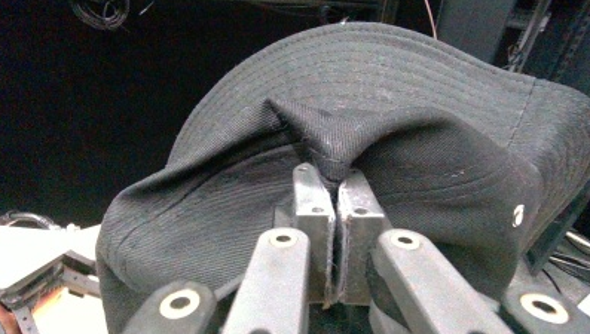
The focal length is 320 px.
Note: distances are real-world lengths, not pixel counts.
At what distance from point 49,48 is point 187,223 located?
105.4 cm

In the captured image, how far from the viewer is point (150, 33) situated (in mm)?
1002

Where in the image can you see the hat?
(393,125)

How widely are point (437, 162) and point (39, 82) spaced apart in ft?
3.737

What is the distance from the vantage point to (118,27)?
3.103 feet

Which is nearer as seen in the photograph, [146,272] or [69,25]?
[146,272]

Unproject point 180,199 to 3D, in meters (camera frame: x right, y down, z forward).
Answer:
(-0.046, 0.013, 0.130)

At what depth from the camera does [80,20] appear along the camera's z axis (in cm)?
88.9

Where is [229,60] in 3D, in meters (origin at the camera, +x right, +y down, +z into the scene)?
(-0.242, -0.396, 1.186)

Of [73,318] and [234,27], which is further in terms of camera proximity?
[234,27]

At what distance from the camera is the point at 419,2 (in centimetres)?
137.5

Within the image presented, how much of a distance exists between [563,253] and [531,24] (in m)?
1.081

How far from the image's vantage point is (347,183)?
0.096 meters

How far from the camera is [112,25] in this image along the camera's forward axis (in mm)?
926

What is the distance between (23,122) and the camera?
93.1 centimetres

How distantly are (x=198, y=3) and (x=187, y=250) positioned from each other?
1109mm

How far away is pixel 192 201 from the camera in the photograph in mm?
130

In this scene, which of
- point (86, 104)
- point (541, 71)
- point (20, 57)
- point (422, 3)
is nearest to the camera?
point (20, 57)
